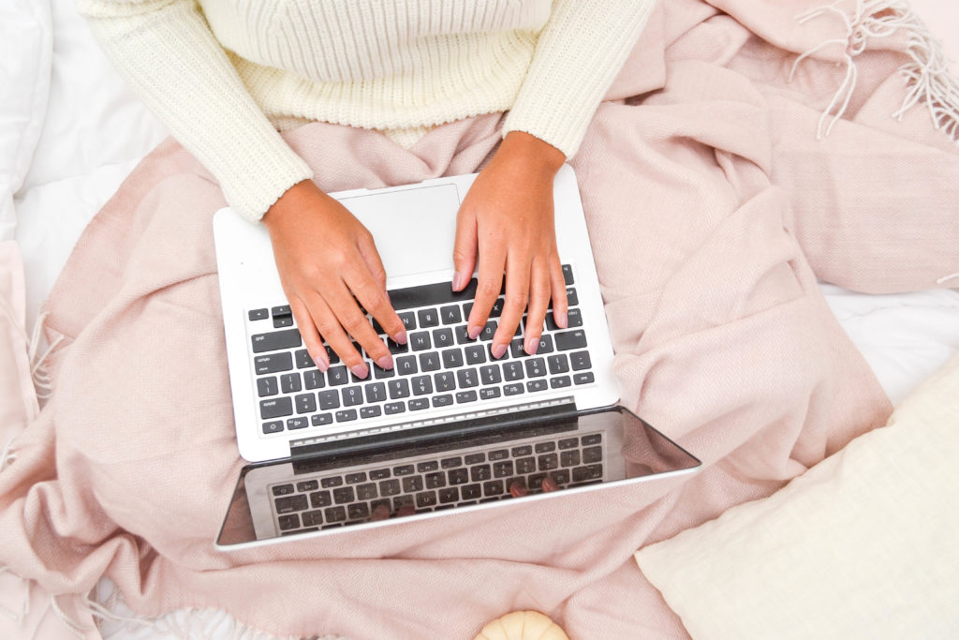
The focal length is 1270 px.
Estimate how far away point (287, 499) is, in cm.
91.1
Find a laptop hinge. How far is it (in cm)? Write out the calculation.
Location: (434, 426)
Edge pixels: (289, 449), (575, 405)
Apparent span = √((575 − 289)² + (449 − 405)²) = 289 px
Real span ≈ 22.5 cm
Depth = focal length × real span ÷ apparent span = 1270 × 22.5 ÷ 289 = 98.9 cm
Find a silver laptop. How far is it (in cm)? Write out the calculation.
Location: (429, 385)
Edge pixels: (233, 389), (693, 457)
Apparent span = √((693 − 233)² + (457 − 389)²) = 465 px
Real span ≈ 36.2 cm
Depth = focal length × real span ÷ apparent span = 1270 × 36.2 ÷ 465 = 98.9 cm
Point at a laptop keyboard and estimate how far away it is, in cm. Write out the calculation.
Location: (414, 363)
Edge pixels: (256, 380), (584, 343)
Apparent span = √((584 − 256)² + (380 − 343)²) = 330 px
Real span ≈ 26.0 cm
Depth = focal length × real span ÷ apparent span = 1270 × 26.0 ÷ 330 = 100.1 cm
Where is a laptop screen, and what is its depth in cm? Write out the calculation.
Location: (447, 472)
Edge pixels: (228, 511), (688, 453)
Apparent span = √((688 − 228)² + (511 − 453)²) = 464 px
Real span ≈ 33.7 cm
Depth = focal length × real span ÷ apparent span = 1270 × 33.7 ÷ 464 = 92.2 cm
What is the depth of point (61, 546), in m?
1.089
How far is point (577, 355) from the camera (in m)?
1.012
